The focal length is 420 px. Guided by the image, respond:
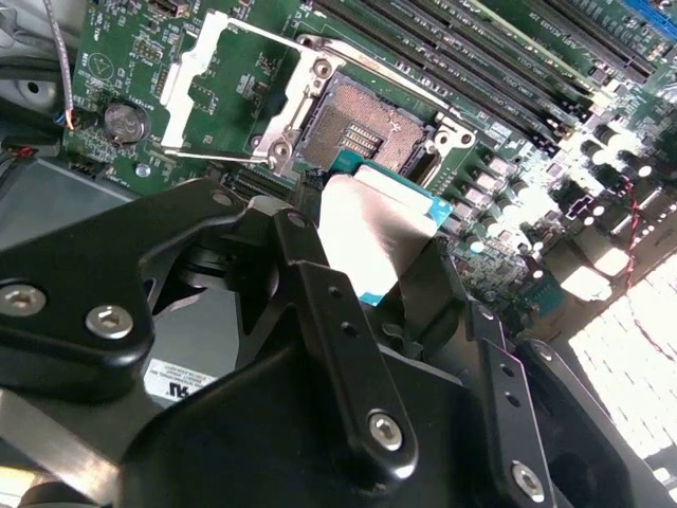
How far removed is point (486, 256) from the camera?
26.2cm

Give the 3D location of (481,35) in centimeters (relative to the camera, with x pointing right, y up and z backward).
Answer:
(6.6, 9.9, -19.0)

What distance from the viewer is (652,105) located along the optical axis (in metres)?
0.21

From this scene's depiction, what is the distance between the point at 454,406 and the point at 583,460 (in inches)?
1.37

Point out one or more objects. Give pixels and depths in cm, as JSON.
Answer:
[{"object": "thin locking lever", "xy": [212, 157], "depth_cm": 21.0}, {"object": "cpu cover", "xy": [227, 75], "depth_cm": 20.6}]

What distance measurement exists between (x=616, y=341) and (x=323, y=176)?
191 mm

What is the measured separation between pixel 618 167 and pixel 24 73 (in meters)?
0.32

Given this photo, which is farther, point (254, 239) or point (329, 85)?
point (329, 85)

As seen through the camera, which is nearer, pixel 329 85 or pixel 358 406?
pixel 358 406

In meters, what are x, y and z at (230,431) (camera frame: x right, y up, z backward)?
(-0.015, -0.026, -0.059)

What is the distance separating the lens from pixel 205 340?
7.69 inches

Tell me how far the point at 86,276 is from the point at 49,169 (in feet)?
0.67

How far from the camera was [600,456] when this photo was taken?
89mm

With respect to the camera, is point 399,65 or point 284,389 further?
point 399,65

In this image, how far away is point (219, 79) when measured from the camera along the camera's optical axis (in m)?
0.21

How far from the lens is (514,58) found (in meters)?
0.20

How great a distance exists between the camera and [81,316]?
6.1 centimetres

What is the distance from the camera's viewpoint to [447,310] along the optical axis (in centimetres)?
12.8
